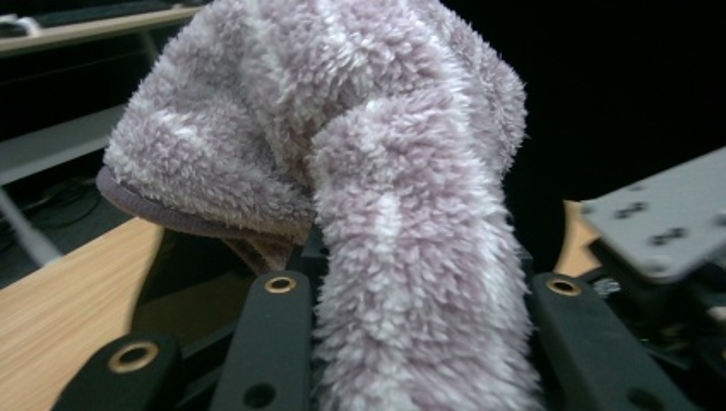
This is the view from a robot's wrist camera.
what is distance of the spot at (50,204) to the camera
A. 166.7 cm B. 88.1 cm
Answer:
A. 166.7 cm
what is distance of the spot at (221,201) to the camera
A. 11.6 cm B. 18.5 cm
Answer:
A. 11.6 cm
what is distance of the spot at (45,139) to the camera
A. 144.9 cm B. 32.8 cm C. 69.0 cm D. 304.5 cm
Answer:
A. 144.9 cm
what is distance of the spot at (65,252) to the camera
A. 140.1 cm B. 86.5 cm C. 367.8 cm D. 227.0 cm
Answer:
A. 140.1 cm
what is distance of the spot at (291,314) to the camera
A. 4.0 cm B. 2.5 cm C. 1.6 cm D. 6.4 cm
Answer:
D. 6.4 cm
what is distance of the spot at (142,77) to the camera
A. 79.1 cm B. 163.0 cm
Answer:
B. 163.0 cm
